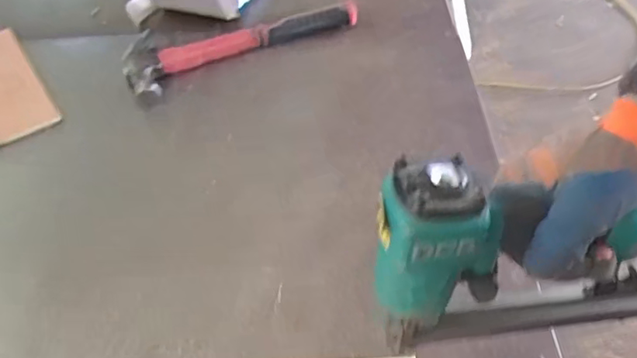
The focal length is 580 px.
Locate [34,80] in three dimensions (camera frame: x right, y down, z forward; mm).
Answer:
(-365, -127, 762)

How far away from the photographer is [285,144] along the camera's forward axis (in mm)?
679

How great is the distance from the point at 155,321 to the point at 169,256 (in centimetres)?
7.2

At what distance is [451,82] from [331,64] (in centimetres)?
16.3

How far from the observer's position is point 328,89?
736 millimetres

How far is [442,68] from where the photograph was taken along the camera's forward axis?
31.31 inches

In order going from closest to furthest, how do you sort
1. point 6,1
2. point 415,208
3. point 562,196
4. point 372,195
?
point 415,208 → point 562,196 → point 372,195 → point 6,1

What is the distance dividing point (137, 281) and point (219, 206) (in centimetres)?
11.5

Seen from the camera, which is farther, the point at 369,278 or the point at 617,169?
the point at 369,278

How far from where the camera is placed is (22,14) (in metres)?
0.99

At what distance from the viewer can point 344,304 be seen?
54.7cm

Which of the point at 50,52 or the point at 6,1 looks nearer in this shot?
the point at 50,52

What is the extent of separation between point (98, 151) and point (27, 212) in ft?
0.35

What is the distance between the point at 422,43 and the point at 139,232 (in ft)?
1.55

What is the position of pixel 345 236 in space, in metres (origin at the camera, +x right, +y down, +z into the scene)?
(0.029, 0.061, 0.604)

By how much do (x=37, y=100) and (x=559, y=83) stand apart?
1.62 m

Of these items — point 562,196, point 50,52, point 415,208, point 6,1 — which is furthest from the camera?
point 6,1

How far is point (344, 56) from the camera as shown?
0.78 metres

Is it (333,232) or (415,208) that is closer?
(415,208)

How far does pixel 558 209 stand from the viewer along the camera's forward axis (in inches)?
13.92

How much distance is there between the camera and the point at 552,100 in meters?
1.82

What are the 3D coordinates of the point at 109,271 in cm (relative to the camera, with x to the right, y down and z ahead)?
(-20.2, 9.0, 56.8)

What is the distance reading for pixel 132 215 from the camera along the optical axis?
0.61 metres
